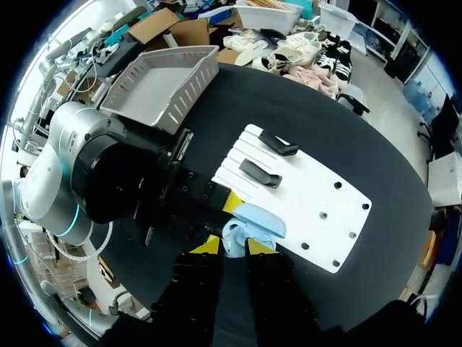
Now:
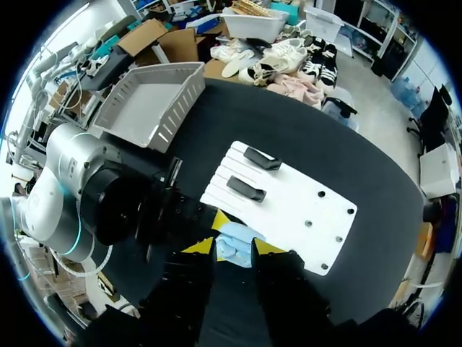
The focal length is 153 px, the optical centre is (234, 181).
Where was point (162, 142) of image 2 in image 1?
[172, 122]
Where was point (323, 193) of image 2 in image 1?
[339, 184]
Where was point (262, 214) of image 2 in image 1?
[276, 201]
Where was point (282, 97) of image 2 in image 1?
[298, 85]
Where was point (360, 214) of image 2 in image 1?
[374, 210]
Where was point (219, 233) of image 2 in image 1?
[232, 217]
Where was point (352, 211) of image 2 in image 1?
[367, 206]
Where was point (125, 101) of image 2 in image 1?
[135, 84]
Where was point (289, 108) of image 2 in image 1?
[305, 95]
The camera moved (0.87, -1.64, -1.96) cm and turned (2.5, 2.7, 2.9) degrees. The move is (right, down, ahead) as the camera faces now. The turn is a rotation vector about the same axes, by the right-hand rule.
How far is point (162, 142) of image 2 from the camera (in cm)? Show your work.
Same point in image 1: (172, 122)
Lens distortion: too large to triangulate
Depth ≈ 29.8 cm
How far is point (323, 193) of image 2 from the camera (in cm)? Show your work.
Same point in image 1: (339, 184)
Lens distortion: too large to triangulate
Depth ≈ 25.0 cm
